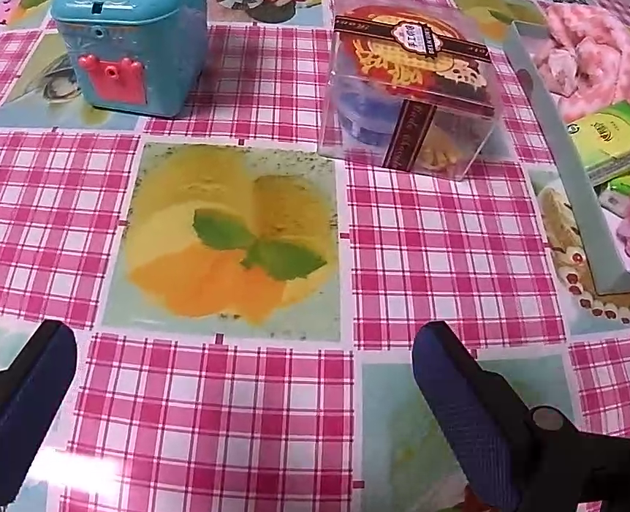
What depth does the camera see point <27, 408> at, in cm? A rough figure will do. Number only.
8
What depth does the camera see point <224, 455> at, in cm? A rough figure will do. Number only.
18
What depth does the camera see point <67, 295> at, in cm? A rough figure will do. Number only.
20
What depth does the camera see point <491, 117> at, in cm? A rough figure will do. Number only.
22
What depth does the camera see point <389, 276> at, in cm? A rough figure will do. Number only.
23
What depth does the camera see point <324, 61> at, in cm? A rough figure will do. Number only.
30
